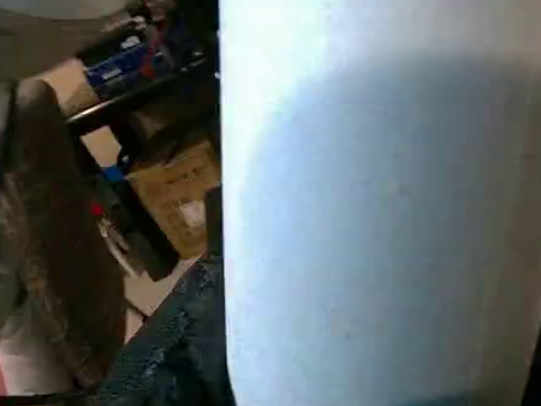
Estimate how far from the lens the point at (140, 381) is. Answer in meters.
0.065
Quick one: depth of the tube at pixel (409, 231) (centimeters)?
5.3
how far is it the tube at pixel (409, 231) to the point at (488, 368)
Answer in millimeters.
24
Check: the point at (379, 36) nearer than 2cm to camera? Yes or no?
no
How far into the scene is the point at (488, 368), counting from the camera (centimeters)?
6.0
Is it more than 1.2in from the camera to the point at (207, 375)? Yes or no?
yes
